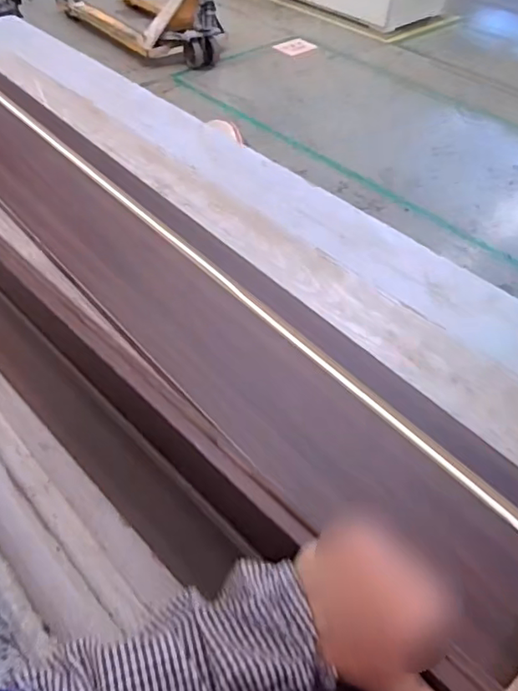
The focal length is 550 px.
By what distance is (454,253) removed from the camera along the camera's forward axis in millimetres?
2468

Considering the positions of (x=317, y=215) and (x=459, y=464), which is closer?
(x=459, y=464)

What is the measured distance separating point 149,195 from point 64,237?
204 mm

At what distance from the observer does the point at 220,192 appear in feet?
3.751

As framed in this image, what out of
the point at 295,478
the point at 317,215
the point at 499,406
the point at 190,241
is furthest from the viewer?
the point at 317,215

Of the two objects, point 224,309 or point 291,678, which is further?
point 224,309

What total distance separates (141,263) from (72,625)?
54.6 cm

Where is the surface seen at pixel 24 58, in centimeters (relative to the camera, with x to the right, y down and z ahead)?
(-71.2, -87.4, 150.2)

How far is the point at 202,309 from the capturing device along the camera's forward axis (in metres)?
0.889

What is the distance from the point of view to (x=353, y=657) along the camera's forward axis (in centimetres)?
36.2

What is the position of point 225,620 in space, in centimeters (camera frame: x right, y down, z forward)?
(-2.1, 16.1, 36.4)

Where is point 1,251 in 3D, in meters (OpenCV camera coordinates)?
(-0.275, -0.102, 0.562)

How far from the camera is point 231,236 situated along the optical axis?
1.045m

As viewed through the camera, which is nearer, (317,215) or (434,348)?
(434,348)

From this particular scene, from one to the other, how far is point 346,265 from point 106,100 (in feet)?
2.783

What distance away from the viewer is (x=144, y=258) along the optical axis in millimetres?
956

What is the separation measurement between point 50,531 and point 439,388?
56.7 cm

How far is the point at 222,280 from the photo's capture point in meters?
0.928

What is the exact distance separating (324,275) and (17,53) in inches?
49.75

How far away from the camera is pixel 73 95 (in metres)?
1.383

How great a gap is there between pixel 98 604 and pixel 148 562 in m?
0.063

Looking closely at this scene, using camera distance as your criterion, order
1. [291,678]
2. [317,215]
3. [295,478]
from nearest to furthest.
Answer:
[291,678] < [295,478] < [317,215]

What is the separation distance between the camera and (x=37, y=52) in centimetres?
153.9
